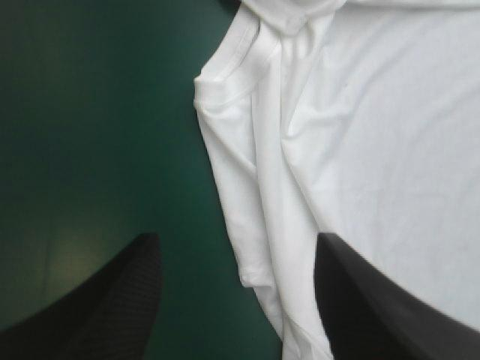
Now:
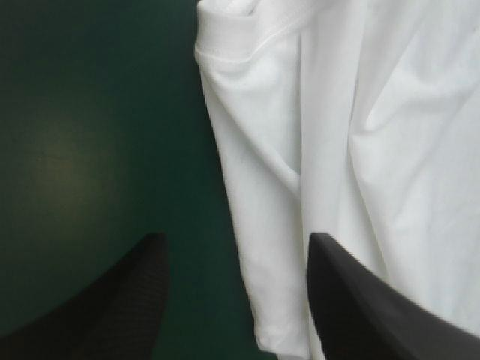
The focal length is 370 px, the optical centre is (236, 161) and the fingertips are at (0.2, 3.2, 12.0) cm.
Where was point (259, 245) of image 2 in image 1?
[237, 212]
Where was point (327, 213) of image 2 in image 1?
[274, 186]
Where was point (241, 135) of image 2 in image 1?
[221, 145]
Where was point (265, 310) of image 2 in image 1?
[244, 256]
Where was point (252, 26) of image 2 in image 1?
[222, 87]
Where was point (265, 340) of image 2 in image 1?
[245, 277]
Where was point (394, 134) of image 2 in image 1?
[305, 138]
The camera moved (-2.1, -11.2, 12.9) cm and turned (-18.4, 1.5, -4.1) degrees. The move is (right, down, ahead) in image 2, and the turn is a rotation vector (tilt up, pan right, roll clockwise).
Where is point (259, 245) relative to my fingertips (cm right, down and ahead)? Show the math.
In image 1: (237, 212)
Lens distortion: small
With the camera's turn undone = (237, 212) rotated by (18.4, -1.5, 4.1) degrees = (228, 92)
Shift in y = 92 - 245 = -153 px
Pixels from centre = 92 - 161 = -69 px
Depth = (focal length · move down - pixels from centre · move ahead) / shift = (370 · (-11.2) - (-69) · 12.9) / (-153) = (-4144 - (-890.1)) / (-153) = -3253.9 / (-153) = 21.3 cm
Right of the camera = (x - centre x) · depth / focal length = (259 - 236) · 21.3 / 370 = 1.3 cm
Down from the camera = (y - centre y) · depth / focal length = (245 - 161) · 21.3 / 370 = 4.8 cm
Offset = (right, down, depth) - fingertips = (1.3, 4.8, 21.3) - (0.2, 3.2, 12.0) = (1.1, 1.6, 9.3) cm
Would the fingertips close on that exact spot? no
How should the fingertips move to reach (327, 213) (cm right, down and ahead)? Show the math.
In image 1: (274, 186)
Lens distortion: small
With the camera's turn undone = (274, 186) rotated by (18.4, -1.5, 4.1) degrees = (268, 68)
Shift in y = 68 - 213 = -145 px
Pixels from centre = 68 - 161 = -93 px
Depth = (focal length · move down - pixels from centre · move ahead) / shift = (370 · (-11.2) - (-93) · 12.9) / (-145) = (-4144 - (-1199.7)) / (-145) = -2944.3 / (-145) = 20.3 cm
Right of the camera = (x - centre x) · depth / focal length = (327 - 236) · 20.3 / 370 = 5.0 cm
Down from the camera = (y - centre y) · depth / focal length = (213 - 161) · 20.3 / 370 = 2.9 cm
Offset = (right, down, depth) - fingertips = (5.0, 2.9, 20.3) - (0.2, 3.2, 12.0) = (4.8, -0.3, 8.3) cm
Would the fingertips close on that exact spot? no
